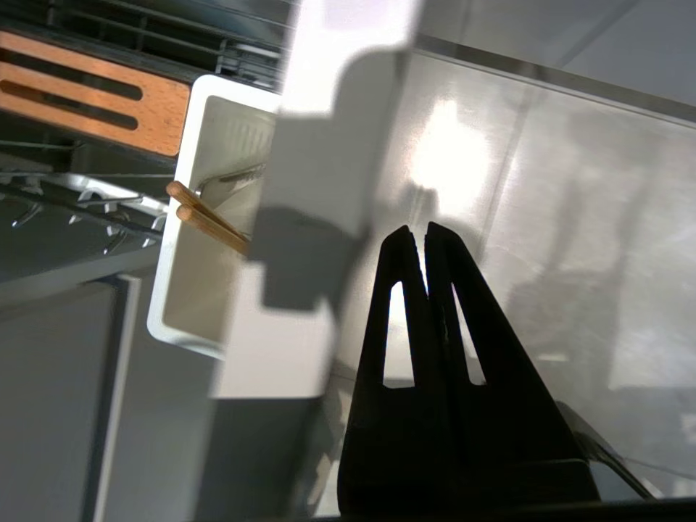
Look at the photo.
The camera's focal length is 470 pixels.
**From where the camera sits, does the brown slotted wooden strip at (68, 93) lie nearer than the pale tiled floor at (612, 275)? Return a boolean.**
true

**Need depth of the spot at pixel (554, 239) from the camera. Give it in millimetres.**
roughly 820 mm

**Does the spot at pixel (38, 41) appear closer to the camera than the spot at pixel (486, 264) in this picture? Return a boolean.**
true

